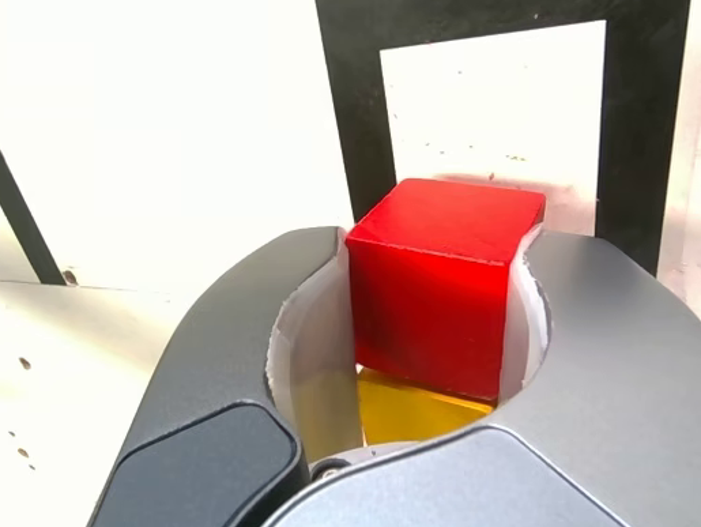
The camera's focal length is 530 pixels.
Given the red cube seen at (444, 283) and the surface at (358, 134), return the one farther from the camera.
The surface at (358, 134).
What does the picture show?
A grey gripper holds a red block above a yellow one, with a white surface and black square outlines behind them.
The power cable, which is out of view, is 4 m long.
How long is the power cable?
4 m
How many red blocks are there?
One
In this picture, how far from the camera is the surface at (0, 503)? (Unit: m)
Around 0.477 metres.
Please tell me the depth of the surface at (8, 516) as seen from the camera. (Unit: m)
Around 0.488 metres.
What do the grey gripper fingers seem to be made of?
Plastic
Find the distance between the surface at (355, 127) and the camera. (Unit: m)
Around 0.176 metres.
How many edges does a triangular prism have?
Nine
